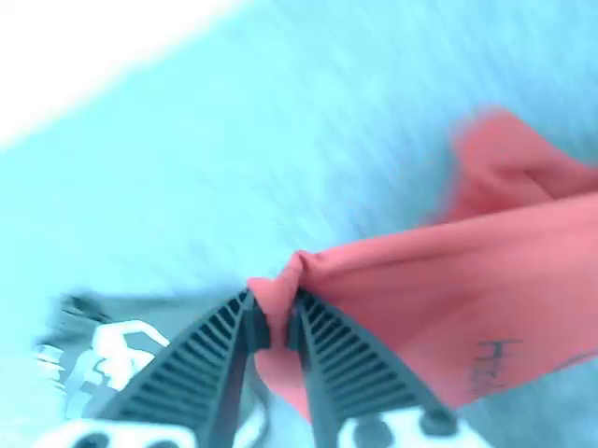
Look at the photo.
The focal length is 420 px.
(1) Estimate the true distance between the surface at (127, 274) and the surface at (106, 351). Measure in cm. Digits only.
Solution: 8.1
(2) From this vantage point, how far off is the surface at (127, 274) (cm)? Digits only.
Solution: 38.2
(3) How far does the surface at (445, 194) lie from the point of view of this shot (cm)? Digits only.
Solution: 33.1
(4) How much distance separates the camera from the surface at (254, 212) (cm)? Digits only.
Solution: 36.8
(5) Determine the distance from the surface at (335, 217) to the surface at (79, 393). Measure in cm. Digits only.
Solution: 24.9
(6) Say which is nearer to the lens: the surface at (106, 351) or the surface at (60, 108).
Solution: surface at (106, 351)
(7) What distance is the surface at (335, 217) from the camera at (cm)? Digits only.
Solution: 34.8
